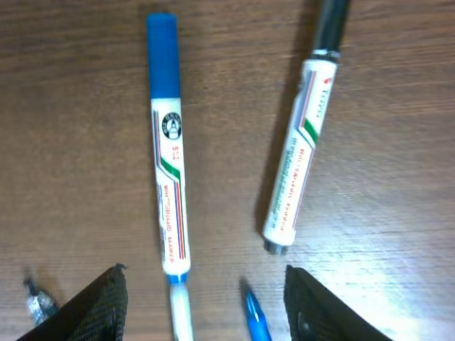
Question: How much does the wrist need to advance for the fingertips to be even with the blue-capped marker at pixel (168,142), in m? Answer in JSON.
Answer: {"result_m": 0.073}

Question: Up or down, and how much, to bring the fingers in line with the blue-capped marker in the wrist camera picture, in m? Answer in JSON. Use signs: + is down.
Answer: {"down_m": -0.020}

Question: How far must I translate sideways so my jaws align with the blue-capped marker, in m? Answer in JSON. Use signs: + is right.
Answer: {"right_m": -0.020}

